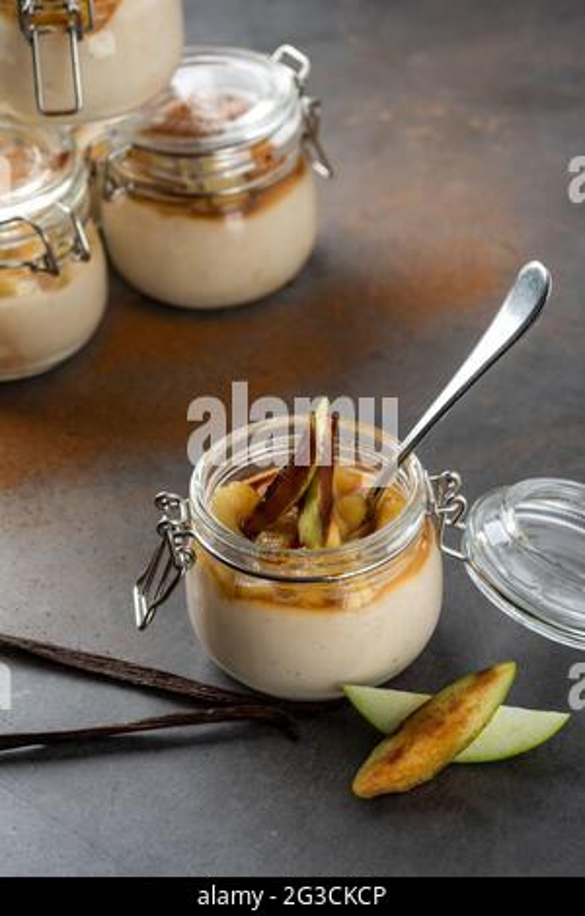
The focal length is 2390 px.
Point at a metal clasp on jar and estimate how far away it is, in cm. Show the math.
Pixel: (166, 558)
Edges: (145, 628), (184, 499)
Apparent span = √((184 - 145)² + (628 - 499)²) = 135 px
True span ≈ 4.5 cm
Depth = focal length × true span / apparent span = 2390 × 4.5 / 135 = 79.7 cm
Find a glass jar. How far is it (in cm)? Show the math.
Pixel: (217, 182)
Edges: (166, 303), (283, 47)
Apparent span = √((283 - 166)² + (303 - 47)²) = 281 px
True span ≈ 11.3 cm
Depth = focal length × true span / apparent span = 2390 × 11.3 / 281 = 96.1 cm
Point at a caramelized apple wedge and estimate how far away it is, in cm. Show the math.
Pixel: (435, 733)
Edges: (359, 798), (515, 667)
Apparent span = √((515 - 359)² + (798 - 667)²) = 204 px
True span ≈ 6.5 cm
Depth = focal length × true span / apparent span = 2390 × 6.5 / 204 = 76.2 cm
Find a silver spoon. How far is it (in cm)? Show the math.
Pixel: (482, 355)
Edges: (371, 503), (546, 269)
Apparent span = √((546 - 371)² + (503 - 269)²) = 292 px
True span ≈ 9.7 cm
Depth = focal length × true span / apparent span = 2390 × 9.7 / 292 = 79.4 cm
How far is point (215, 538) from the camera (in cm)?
76.0
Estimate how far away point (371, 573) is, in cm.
75.8
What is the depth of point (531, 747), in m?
0.77
